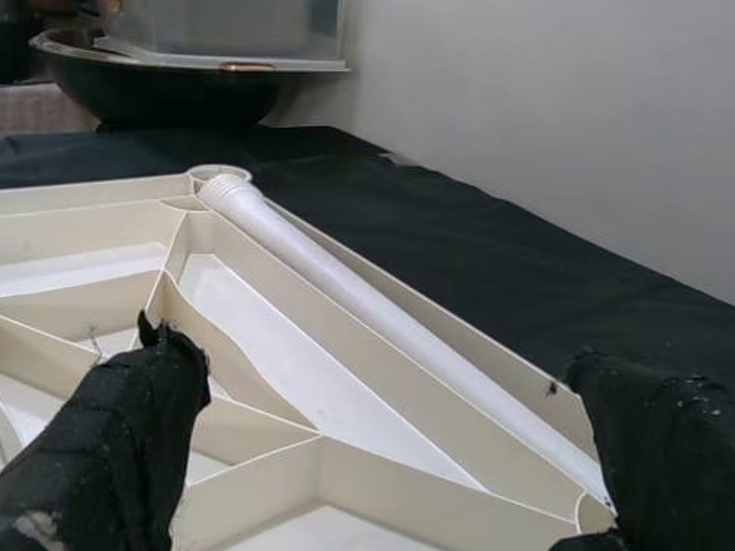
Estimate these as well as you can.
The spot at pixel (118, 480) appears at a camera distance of 70 mm.
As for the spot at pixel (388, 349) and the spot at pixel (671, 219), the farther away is the spot at pixel (671, 219).
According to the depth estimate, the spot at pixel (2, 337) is 294 mm from the camera.
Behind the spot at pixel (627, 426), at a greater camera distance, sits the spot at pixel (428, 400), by 209 mm.
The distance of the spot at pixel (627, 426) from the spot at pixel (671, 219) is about 520 mm.
